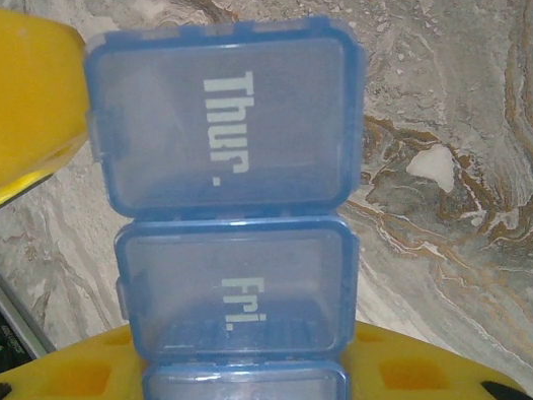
Question: How wide must the gripper open to fit around the translucent blue pill box @ (x=217, y=118) (mm)?
Answer: 27 millimeters

Question: how long is the translucent blue pill box @ (x=217, y=118)
[A] 11 millimeters
[B] 21 millimeters
[C] 5 millimeters
[D] 42 millimeters
Answer: [D]

Question: Tell me the distance from the viewpoint to the translucent blue pill box @ (x=217, y=118).
[A] 58 millimeters
[B] 94 millimeters
[C] 151 millimeters
Answer: [A]

